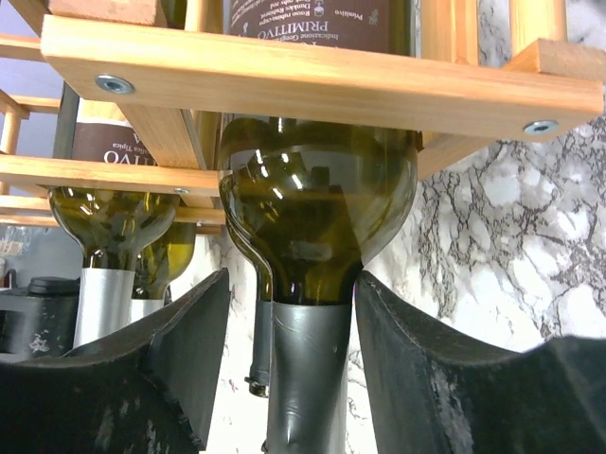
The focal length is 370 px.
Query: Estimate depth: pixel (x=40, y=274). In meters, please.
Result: ~0.675 m.
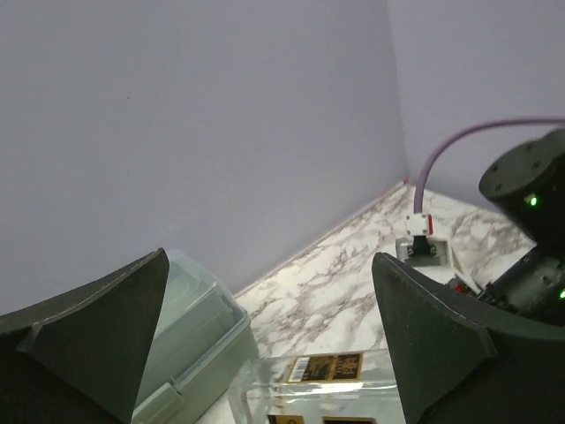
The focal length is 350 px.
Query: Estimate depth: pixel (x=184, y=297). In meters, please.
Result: ~0.570 m.
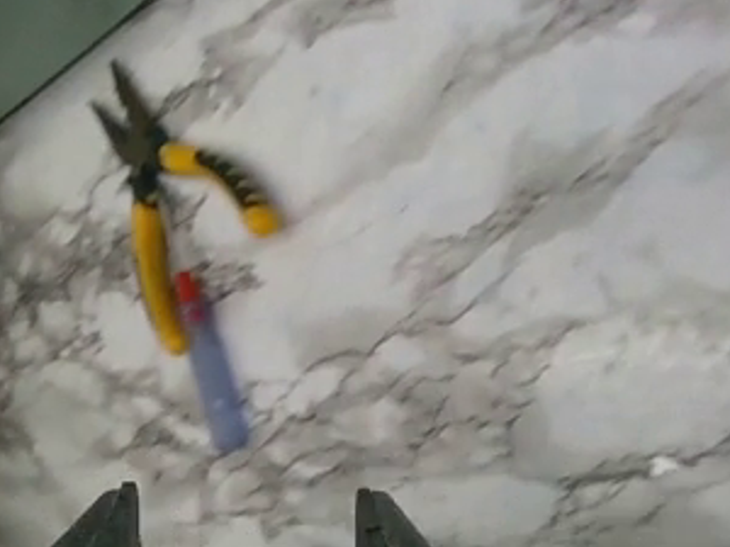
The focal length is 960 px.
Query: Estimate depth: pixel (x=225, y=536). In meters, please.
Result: ~0.415 m.
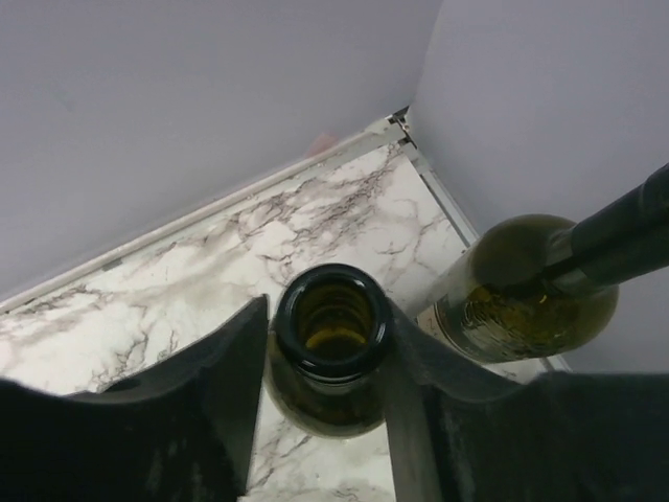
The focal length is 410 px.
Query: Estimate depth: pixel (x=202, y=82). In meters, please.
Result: ~0.289 m.
